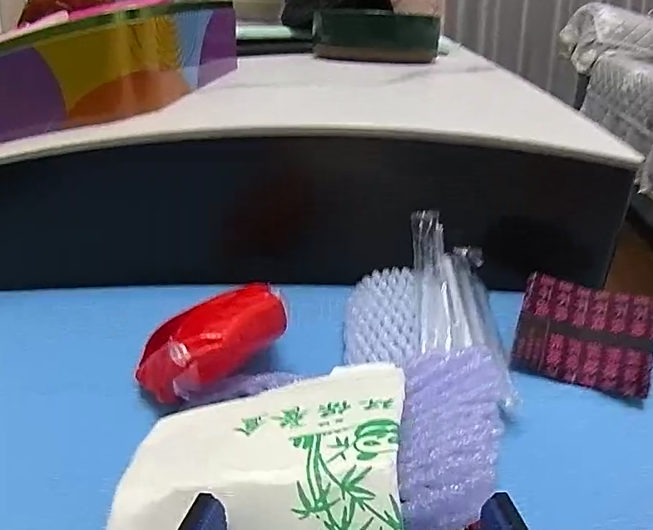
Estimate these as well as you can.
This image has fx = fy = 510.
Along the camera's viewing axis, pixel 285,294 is twenty-nine centimetres out.
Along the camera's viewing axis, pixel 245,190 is twenty-eight centimetres out.
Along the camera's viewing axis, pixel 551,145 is twenty-five centimetres out.
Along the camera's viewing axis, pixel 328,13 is fifty-two centimetres out.
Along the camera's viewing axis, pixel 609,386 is twenty-two centimetres out.
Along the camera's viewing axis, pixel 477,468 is thirteen centimetres out.
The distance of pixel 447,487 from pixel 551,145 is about twenty centimetres.
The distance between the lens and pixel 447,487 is thirteen centimetres.
